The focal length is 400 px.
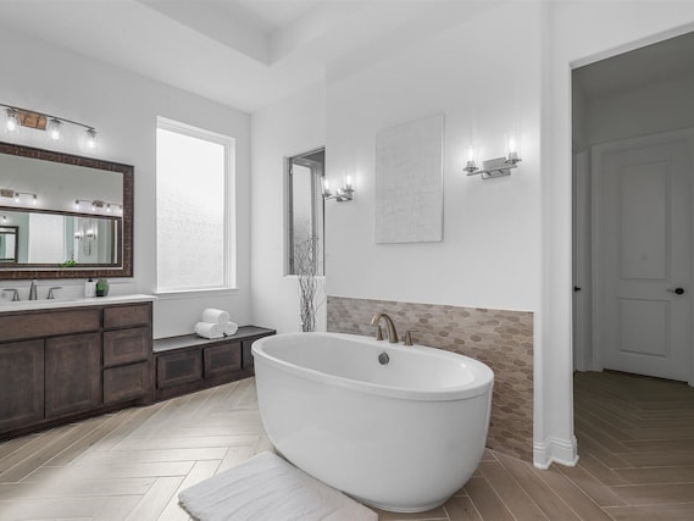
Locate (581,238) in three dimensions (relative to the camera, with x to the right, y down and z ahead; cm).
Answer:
(249, -23, 416)

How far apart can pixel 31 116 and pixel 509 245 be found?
3647mm

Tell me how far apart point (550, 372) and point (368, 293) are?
142cm

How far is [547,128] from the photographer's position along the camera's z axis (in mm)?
2376

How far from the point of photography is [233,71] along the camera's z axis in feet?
12.2

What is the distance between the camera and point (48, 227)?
3.26m

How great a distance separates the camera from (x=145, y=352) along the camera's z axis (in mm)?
3367

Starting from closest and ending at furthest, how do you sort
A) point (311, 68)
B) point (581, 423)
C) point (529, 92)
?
point (529, 92) < point (581, 423) < point (311, 68)

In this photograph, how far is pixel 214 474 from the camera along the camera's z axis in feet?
7.44

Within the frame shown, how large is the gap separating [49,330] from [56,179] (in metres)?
1.26

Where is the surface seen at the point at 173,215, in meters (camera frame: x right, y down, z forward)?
(-1.81, -0.47, 4.20)

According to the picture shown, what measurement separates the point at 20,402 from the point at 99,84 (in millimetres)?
2627

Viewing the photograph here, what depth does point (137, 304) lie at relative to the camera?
10.9 feet

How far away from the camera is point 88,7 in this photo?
2821 millimetres

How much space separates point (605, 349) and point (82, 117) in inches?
216

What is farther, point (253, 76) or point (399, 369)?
point (253, 76)

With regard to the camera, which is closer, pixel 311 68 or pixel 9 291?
pixel 9 291

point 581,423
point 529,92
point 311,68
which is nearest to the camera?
point 529,92

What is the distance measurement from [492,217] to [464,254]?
31 centimetres

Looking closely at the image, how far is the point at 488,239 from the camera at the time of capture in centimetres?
256

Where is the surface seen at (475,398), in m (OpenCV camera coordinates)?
(0.59, 0.63, 1.80)

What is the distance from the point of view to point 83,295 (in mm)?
3429

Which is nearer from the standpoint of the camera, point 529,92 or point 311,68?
point 529,92
